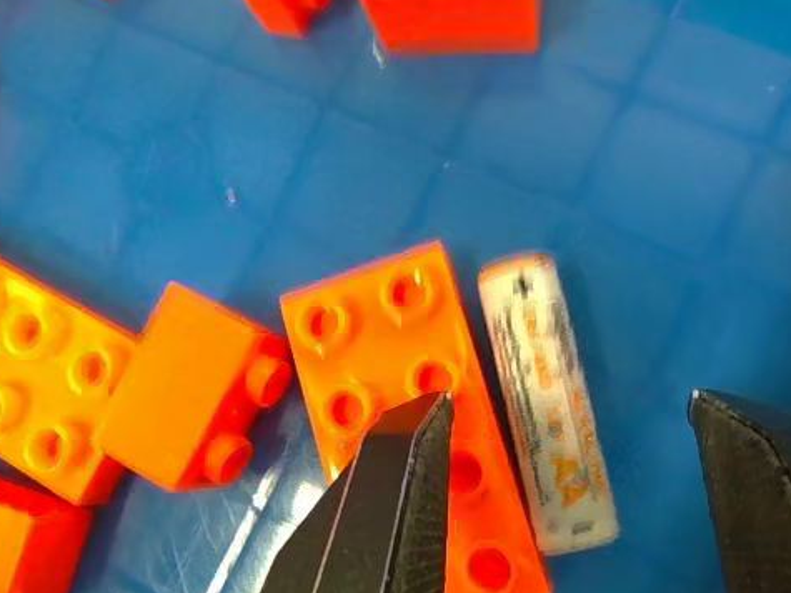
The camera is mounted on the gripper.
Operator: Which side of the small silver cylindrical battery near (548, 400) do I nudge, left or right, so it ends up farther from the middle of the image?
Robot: left
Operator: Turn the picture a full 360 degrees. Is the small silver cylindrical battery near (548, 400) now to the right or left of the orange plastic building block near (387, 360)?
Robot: right
